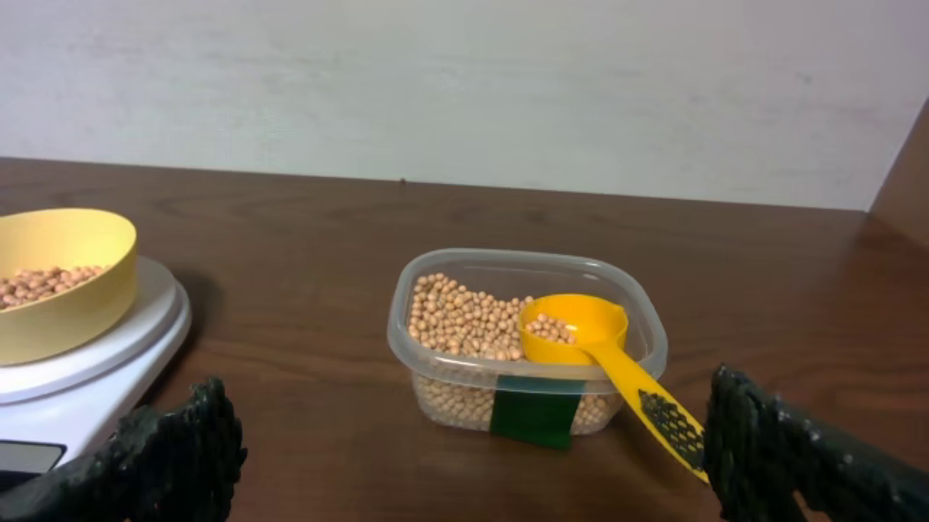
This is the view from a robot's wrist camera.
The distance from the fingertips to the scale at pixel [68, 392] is 28.3 cm.
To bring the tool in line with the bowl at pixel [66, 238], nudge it left.
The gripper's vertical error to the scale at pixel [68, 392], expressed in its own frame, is 10.8 cm down.
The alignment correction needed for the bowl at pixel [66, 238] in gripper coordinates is 27.0 cm left and 4.9 cm down.
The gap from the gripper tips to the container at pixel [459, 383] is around 15.0 cm.
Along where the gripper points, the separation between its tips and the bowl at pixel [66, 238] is 22.1 cm.
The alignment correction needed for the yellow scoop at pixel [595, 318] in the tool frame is 8.5 cm right and 8.7 cm down.
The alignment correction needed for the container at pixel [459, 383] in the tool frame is 0.1 cm left and 8.8 cm down.
